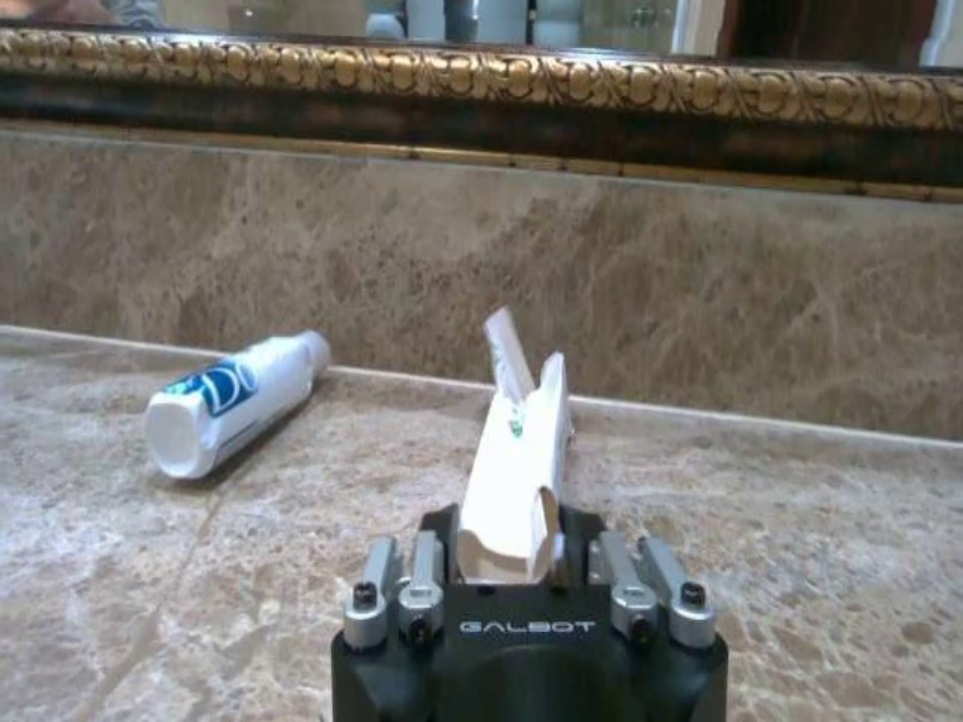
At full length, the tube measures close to 5.0 inches.
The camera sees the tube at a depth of 10.0 inches.
